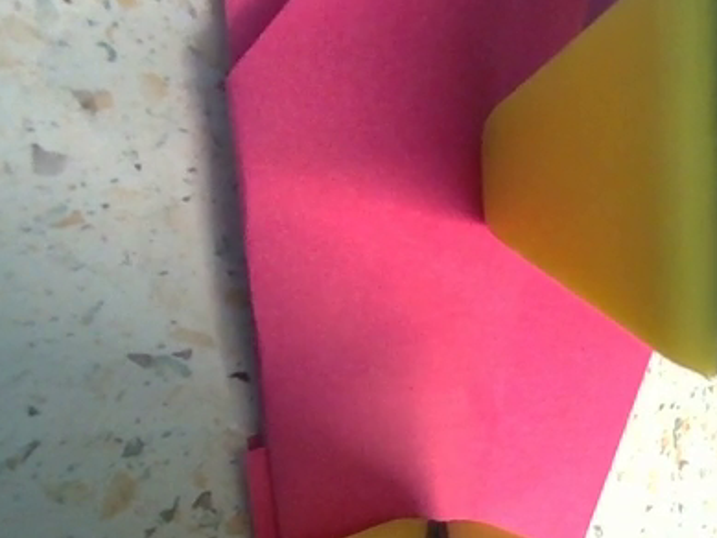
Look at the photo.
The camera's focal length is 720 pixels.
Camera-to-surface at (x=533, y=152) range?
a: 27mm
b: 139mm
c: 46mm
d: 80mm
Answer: d: 80mm
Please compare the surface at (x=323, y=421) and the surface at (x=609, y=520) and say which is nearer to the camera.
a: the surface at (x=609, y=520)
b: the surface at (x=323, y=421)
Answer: b: the surface at (x=323, y=421)
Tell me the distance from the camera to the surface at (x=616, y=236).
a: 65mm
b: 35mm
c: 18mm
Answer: a: 65mm
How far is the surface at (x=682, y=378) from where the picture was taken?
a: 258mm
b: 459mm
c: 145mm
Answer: c: 145mm
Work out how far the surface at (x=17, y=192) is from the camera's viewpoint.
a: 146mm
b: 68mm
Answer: b: 68mm
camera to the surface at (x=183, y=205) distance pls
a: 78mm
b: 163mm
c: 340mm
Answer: a: 78mm
